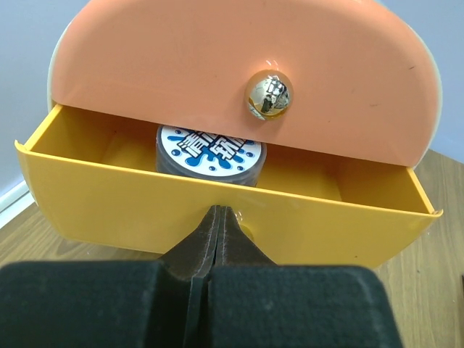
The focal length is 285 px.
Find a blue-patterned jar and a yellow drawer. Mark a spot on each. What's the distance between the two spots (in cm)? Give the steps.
Blue-patterned jar: at (210, 151), depth ≈ 15.4 cm
Yellow drawer: at (109, 196), depth ≈ 14.2 cm
Difference in the image plane ≈ 5.5 cm
Depth difference = 15.4 − 14.2 = 1.2 cm
Total distance = √(difference in the image plane² + depth difference²) = √(5.5² + 1.2²) = 5.6 cm
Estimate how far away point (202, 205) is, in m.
0.144
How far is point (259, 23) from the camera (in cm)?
11.6
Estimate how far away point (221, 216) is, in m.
0.128
